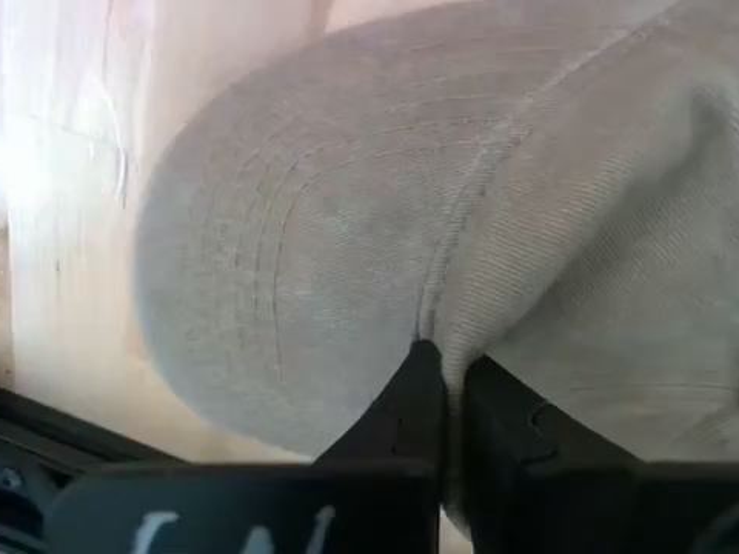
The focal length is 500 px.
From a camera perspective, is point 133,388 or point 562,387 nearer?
point 562,387

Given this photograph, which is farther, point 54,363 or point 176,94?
point 54,363

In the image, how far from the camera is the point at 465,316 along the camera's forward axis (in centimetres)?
9.7

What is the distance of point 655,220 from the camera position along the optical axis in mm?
110

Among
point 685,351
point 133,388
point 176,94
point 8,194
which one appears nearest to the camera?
point 685,351

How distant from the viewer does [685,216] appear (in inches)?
4.33

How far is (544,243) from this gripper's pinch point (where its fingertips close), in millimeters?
34

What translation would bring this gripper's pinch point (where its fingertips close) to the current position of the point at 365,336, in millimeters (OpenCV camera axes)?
(-18, -3, 36)

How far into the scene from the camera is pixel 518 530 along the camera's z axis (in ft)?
0.197

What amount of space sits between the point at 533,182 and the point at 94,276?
0.496ft

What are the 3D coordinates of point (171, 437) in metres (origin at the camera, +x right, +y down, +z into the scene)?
(-0.080, 0.066, 0.207)

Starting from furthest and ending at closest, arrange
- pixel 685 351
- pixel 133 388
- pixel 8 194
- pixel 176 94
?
pixel 133 388 → pixel 8 194 → pixel 176 94 → pixel 685 351

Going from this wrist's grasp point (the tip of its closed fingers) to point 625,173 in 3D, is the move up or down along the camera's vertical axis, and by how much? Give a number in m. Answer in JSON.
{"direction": "up", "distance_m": 0.042}

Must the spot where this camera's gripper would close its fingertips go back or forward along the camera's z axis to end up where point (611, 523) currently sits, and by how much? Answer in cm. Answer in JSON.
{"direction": "back", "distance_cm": 7.0}

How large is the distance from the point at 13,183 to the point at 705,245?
204 millimetres

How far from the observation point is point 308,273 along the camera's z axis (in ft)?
0.478

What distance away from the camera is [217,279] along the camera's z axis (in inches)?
6.20

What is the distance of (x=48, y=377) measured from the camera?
0.675 ft

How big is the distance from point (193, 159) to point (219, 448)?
0.118 meters

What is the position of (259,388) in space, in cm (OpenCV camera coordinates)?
(-3.6, 3.7, 16.6)

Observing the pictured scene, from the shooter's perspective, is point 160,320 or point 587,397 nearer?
point 587,397

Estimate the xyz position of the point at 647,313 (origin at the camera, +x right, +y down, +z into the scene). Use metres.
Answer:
(0.069, 0.009, 0.119)

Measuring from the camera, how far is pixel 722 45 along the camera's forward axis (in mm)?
100

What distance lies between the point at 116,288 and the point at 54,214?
30mm

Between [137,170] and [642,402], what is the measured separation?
16.1 centimetres

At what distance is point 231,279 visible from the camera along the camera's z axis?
156 mm
